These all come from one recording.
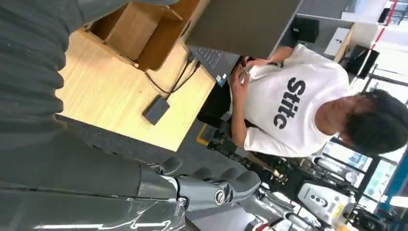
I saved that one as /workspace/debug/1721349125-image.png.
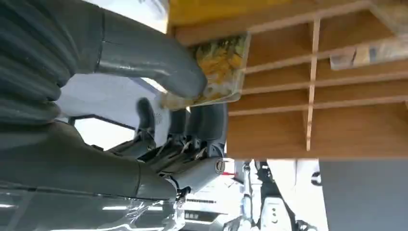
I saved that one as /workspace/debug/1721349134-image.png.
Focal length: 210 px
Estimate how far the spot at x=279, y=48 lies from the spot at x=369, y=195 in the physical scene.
Straight line: 0.282 m.
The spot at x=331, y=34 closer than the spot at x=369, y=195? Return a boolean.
True
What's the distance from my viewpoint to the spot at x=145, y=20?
Looks like 0.191 m.
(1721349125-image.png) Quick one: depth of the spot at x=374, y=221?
Its depth is about 1.746 m.
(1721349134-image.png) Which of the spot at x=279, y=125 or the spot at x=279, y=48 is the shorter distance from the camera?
That's the spot at x=279, y=48.
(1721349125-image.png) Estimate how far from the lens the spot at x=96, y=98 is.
Estimated at 0.424 m.
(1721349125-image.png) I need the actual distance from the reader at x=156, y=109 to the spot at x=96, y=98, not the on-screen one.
Best guess: 0.154 m.
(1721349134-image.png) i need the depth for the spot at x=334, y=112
About 0.242 m from the camera.
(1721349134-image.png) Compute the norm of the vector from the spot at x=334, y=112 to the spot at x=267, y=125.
I'd say 0.077 m.
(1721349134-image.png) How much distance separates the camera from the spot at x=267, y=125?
Around 0.264 m.
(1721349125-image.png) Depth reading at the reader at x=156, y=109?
Approximately 0.544 m.
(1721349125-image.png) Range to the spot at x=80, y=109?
0.405 m from the camera.
